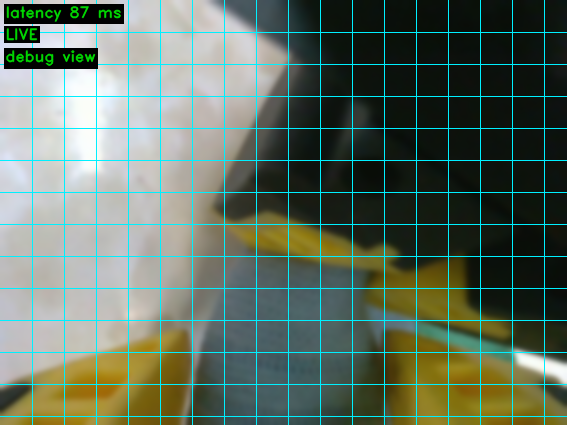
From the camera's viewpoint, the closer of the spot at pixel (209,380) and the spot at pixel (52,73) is the spot at pixel (209,380).
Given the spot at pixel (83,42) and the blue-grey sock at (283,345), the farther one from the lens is the spot at pixel (83,42).
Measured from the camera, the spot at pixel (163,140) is 10.9 cm away.
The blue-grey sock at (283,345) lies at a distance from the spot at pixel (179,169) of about 6.6 cm.
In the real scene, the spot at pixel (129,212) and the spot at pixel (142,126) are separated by 2.7 cm, point to point.
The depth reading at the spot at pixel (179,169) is 11.0 cm.
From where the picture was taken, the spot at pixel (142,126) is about 10.7 cm away.
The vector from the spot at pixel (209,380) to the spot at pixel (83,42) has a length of 10.1 cm.
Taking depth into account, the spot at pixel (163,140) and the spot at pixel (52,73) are 3.4 cm apart.
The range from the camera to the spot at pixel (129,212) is 10.1 cm.
